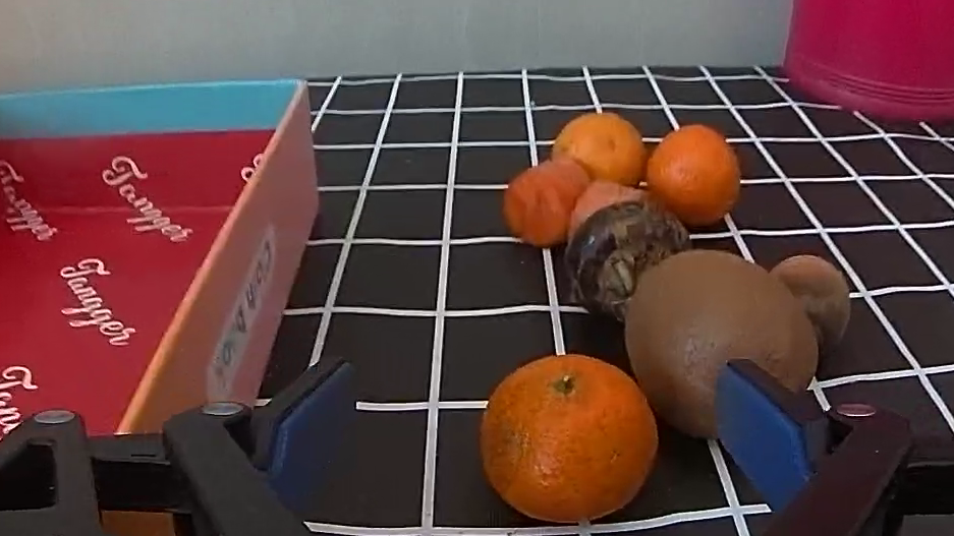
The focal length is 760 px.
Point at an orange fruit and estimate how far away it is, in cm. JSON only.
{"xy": [567, 429], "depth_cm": 16.1}
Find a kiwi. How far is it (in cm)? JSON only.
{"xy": [703, 310], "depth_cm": 19.0}
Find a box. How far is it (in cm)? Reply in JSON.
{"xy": [92, 250], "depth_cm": 27.4}
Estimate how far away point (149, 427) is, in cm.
12.9
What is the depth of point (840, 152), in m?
0.372
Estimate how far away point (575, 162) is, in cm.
29.6
